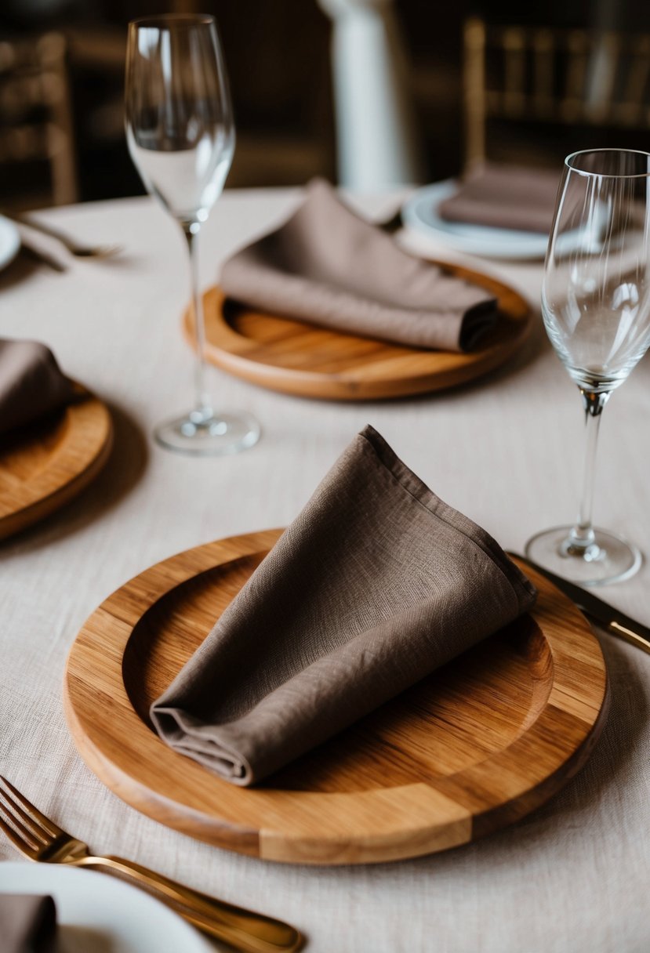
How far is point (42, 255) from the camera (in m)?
1.20
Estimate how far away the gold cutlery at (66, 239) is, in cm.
122.9
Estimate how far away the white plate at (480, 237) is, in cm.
118.9
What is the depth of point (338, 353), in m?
0.92
